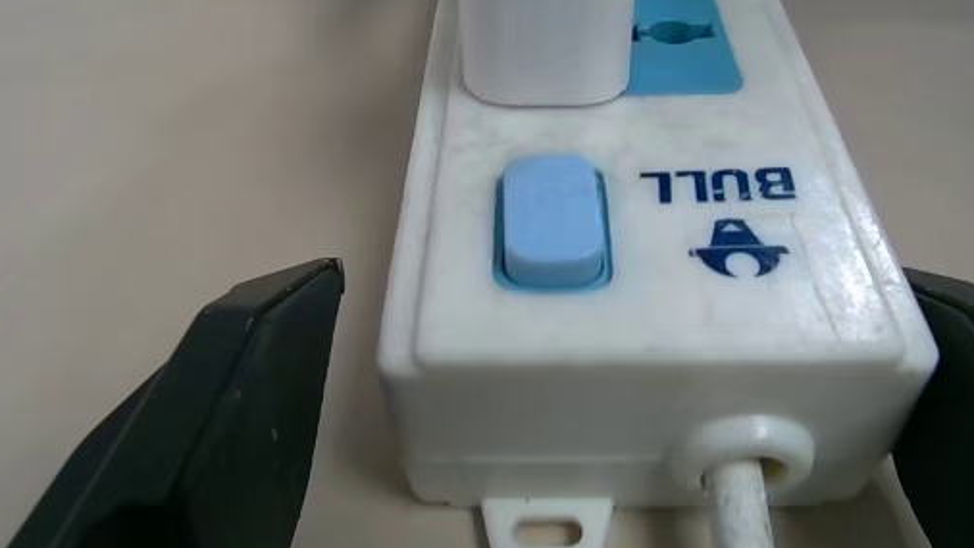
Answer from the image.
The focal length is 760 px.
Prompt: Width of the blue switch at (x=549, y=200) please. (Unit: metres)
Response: 0.011 metres

